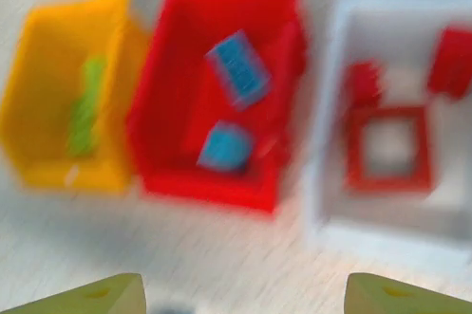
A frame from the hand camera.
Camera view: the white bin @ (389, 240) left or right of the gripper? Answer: Right
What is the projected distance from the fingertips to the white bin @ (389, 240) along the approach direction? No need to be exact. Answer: 0.12 m
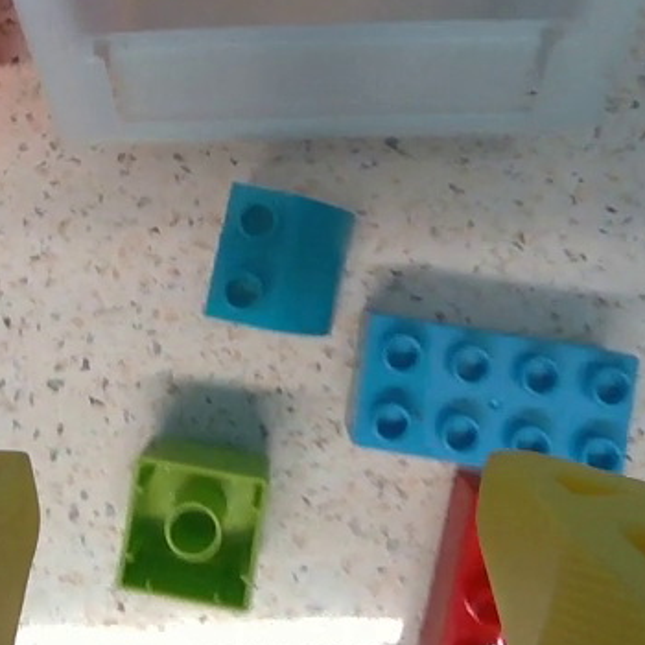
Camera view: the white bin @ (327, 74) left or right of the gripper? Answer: Right
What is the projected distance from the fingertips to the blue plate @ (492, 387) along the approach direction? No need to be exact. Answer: 0.07 m
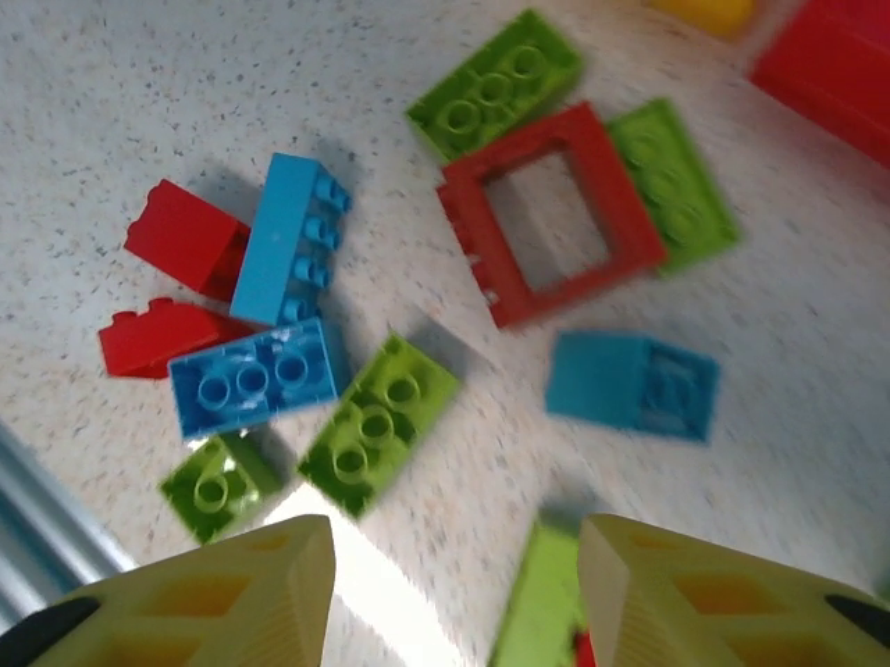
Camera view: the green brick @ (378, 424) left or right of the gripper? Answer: Left
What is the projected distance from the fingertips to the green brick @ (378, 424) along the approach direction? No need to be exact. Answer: 0.10 m
